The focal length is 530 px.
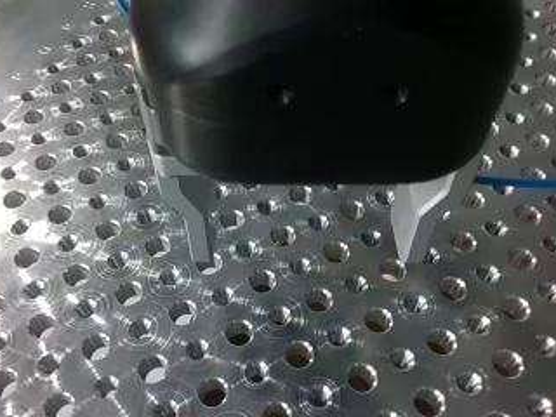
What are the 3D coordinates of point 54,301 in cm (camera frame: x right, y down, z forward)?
(-7.4, 3.1, 17.5)

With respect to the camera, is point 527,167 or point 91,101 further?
point 91,101

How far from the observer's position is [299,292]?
0.578 feet

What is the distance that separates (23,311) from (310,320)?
0.309 feet

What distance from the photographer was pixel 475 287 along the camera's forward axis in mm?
178

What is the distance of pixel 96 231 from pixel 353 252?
0.093 metres

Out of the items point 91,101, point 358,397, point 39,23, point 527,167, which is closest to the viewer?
point 358,397

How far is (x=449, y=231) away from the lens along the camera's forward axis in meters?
0.191

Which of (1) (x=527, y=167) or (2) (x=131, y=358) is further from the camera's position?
(1) (x=527, y=167)

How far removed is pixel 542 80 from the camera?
24.0cm

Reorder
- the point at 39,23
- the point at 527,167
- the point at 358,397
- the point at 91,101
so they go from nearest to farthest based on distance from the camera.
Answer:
the point at 358,397
the point at 527,167
the point at 91,101
the point at 39,23

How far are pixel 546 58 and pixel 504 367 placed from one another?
156mm

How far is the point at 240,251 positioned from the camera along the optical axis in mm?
187

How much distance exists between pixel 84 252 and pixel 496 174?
15.7 centimetres

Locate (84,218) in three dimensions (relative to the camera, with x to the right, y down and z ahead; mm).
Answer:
(-72, 4, 195)

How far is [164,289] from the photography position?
0.581 ft

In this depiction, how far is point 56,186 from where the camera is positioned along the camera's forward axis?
204 mm

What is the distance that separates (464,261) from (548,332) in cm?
3.3

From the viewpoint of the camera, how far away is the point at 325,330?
168 mm

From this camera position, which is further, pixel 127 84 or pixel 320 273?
pixel 127 84

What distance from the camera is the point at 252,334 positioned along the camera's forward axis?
0.549ft

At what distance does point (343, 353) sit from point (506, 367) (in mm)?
50

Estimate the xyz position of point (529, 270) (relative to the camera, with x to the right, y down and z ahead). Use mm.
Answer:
(86, 21, 182)
